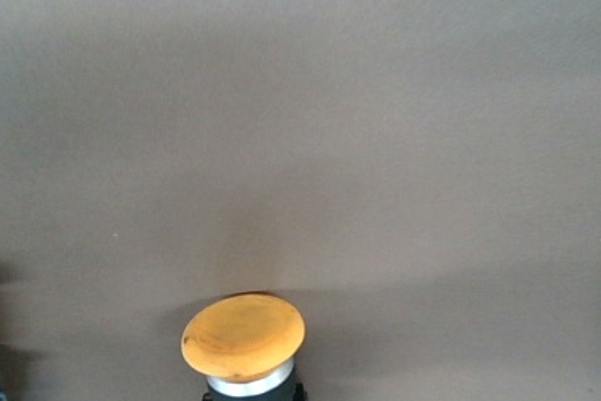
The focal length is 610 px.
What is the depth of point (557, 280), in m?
0.20
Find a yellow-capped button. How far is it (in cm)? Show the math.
Position in the image: (249, 332)
Edges: (183, 337), (302, 337)
Size in the image = 302 - 183 = 119 px
Physical size: about 3.7 cm
Depth = focal length * physical size / size in the image = 610 * 3.7 / 119 = 19.0 cm
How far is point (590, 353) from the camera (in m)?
0.21
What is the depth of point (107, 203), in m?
0.19
